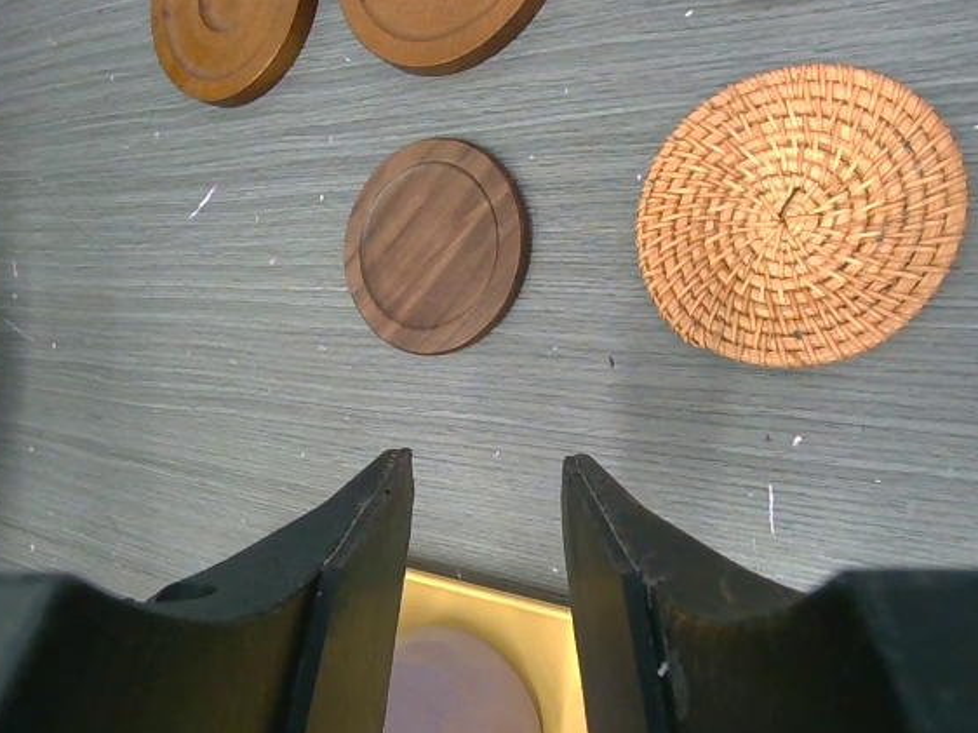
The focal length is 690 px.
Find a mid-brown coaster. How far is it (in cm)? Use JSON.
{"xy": [232, 18], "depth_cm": 33.5}
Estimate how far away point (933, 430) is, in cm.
20.7
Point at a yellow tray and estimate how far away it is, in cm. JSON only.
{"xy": [529, 632], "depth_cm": 27.0}
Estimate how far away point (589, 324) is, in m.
0.260
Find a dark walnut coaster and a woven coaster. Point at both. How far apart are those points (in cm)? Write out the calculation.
Dark walnut coaster: pixel (437, 232), depth ≈ 28.3 cm
Woven coaster: pixel (804, 202), depth ≈ 21.8 cm
Offset across the image ≈ 12.3 cm
Depth offset = 28.3 - 21.8 = 6.5 cm
Total distance = √(offset across the image² + depth offset²) = √(12.3² + 6.5²) = 13.9 cm
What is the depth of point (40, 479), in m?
0.441
